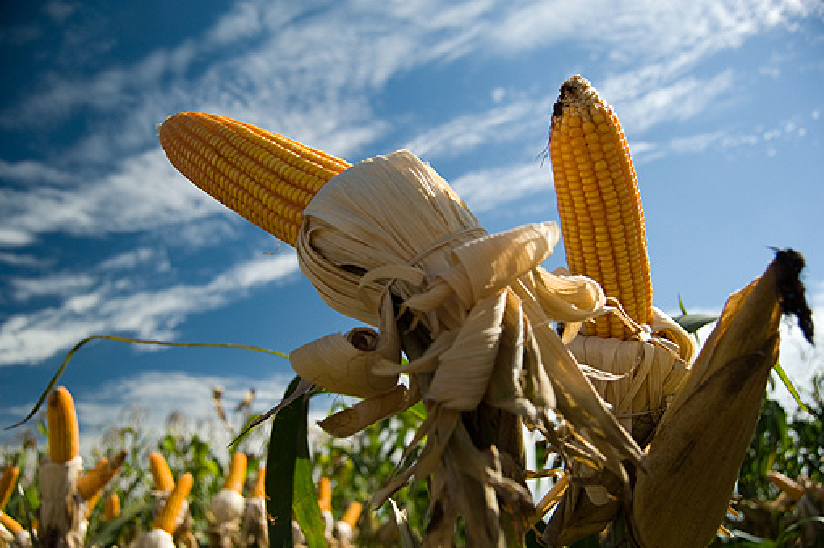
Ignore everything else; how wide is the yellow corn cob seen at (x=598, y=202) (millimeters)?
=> 41 mm
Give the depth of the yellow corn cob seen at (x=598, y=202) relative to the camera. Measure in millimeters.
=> 458 mm
